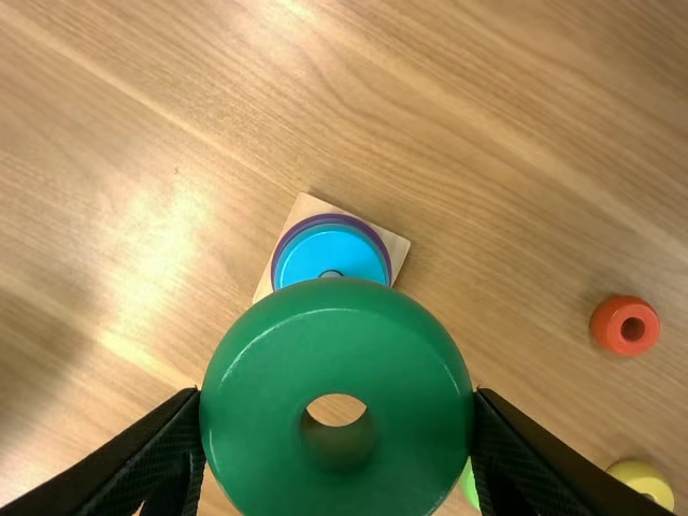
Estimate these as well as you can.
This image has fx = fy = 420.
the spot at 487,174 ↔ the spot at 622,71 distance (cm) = 11.9
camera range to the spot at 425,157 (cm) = 29.5
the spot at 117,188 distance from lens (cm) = 29.5
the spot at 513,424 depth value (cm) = 7.4
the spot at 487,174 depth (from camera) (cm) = 29.7
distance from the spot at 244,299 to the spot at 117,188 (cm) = 12.0
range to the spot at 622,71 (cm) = 29.1
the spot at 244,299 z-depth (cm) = 30.4
